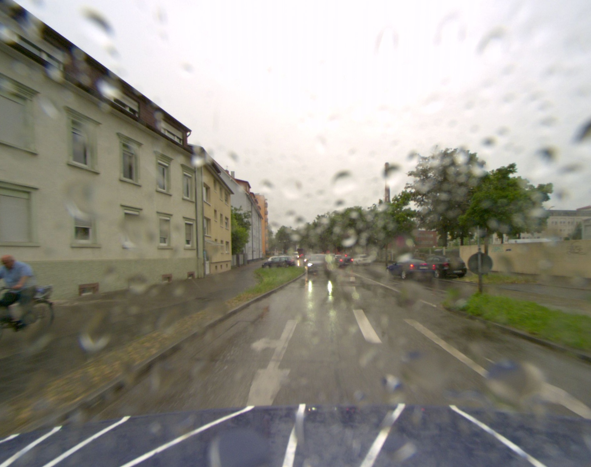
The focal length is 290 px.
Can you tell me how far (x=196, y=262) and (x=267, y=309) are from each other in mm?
13754

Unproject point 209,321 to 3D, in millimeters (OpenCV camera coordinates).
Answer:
(-2174, 2229, 7306)

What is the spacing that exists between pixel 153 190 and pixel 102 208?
3.72 meters

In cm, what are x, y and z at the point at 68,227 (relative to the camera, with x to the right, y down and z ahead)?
(-926, -19, 1229)

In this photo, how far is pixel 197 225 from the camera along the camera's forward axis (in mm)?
21647

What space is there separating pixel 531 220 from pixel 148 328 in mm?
49477

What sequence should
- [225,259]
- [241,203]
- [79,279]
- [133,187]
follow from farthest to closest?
[241,203]
[225,259]
[133,187]
[79,279]

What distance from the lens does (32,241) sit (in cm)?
1096

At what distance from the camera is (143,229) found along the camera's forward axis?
53.7 feet

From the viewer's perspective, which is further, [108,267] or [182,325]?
[108,267]

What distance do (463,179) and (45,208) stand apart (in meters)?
32.2

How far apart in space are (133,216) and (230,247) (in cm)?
1786

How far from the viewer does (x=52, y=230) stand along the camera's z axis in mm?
11685

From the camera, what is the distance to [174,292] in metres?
13.7

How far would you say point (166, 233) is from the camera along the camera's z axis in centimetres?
1852

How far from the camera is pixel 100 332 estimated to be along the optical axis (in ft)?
22.0

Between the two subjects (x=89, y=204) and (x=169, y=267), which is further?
(x=169, y=267)

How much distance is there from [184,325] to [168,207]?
13.4 meters

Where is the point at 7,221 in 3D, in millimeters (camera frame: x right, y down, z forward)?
(-9815, -354, 10320)

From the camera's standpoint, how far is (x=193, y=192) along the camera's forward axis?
70.6 feet

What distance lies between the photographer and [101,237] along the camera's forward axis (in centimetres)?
1374

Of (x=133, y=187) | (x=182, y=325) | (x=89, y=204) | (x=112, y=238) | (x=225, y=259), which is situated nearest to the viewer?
(x=182, y=325)

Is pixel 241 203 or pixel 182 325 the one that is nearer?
pixel 182 325
